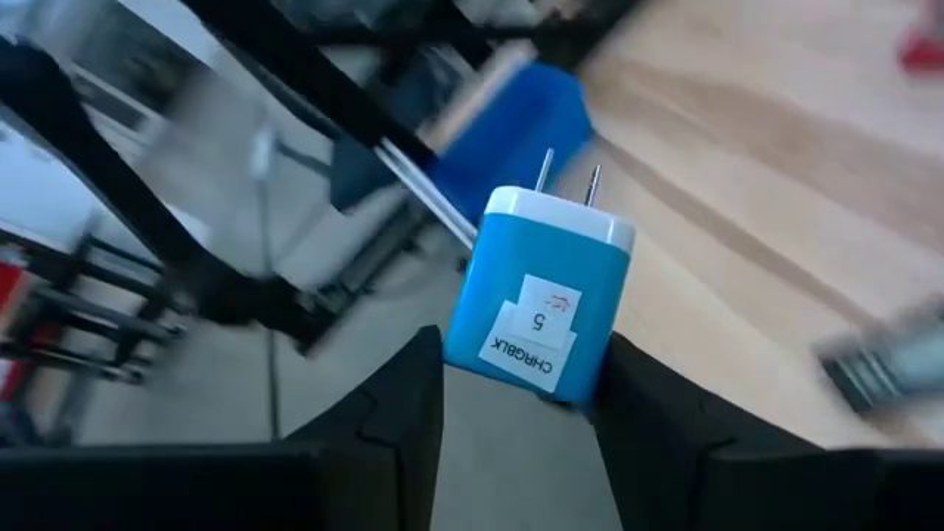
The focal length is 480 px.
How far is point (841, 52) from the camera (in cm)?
33.4
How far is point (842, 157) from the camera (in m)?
0.299
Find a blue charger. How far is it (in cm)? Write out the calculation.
Location: (549, 266)
Endpoints: (513, 384), (570, 200)
Size in the image = √((570 − 513)² + (384 − 200)²) = 193 px
Real size ≈ 3.5 cm
Depth = focal length × real size / size in the image = 480 × 3.5 / 193 = 8.7 cm
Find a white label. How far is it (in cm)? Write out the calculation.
Location: (536, 362)
Endpoints: (492, 328), (564, 363)
Size in the image = √((564 − 492)² + (363 − 328)²) = 80 px
Real size ≈ 1.4 cm
Depth = focal length × real size / size in the image = 480 × 1.4 / 80 = 8.4 cm
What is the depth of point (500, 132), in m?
0.519
